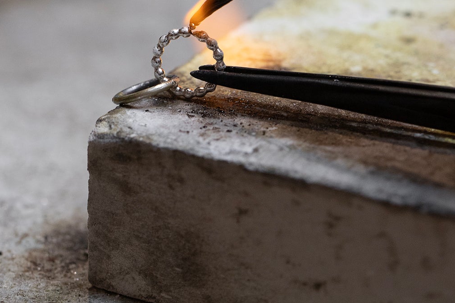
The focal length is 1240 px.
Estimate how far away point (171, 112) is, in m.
0.317
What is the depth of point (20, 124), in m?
0.430
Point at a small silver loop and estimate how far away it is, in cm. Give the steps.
Position in the image: (143, 90)
Endpoints: (111, 100), (175, 81)
Apparent size = sqrt((175 - 111)^2 + (100 - 81)^2) = 67 px
True size: about 1.7 cm
Distance from the camera = focal length * true size / apparent size = 1240 * 1.7 / 67 = 31.5 cm
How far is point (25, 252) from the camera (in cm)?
34.8
